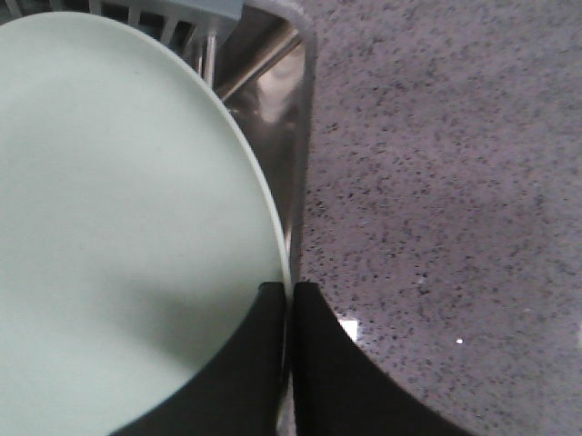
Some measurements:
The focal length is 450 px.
**Is the surface at (114, 266) further away from the camera than the surface at (387, 33)? Yes or no?**
No.

**Please report the distance between the lens and the surface at (538, 170).**
26.8 centimeters.

**Can you tell how far the surface at (382, 200) is from the camera?**
22.9 centimeters.

**Give me the depth of the surface at (356, 247).**
22.3 centimeters.

**In this image, is the surface at (287, 183) over 40 centimeters away from the camera? Yes or no?**
No.

**If I'm looking through this camera, how far away is the surface at (210, 349)?**
14.0 centimeters.

